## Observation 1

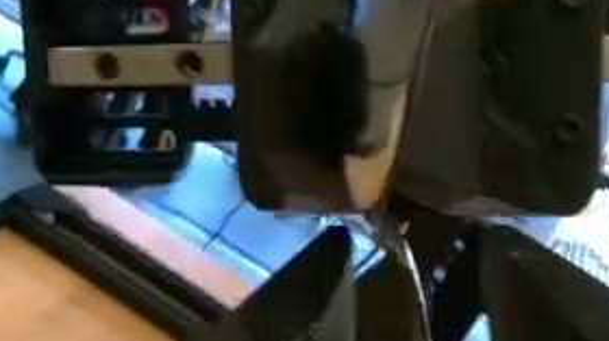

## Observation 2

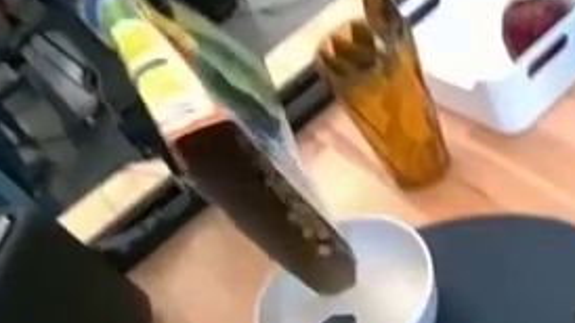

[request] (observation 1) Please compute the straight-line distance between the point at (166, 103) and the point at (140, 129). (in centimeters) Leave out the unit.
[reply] 1
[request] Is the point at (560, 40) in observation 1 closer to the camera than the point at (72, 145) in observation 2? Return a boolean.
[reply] true
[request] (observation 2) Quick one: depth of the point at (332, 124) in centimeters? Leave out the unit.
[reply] 81
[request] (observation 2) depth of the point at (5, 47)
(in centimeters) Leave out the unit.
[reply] 57
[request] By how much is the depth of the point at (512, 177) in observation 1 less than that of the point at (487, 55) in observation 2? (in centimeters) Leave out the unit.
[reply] 63
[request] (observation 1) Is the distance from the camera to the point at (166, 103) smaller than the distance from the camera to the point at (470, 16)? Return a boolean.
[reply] false
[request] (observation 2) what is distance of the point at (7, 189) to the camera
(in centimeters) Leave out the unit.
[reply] 224
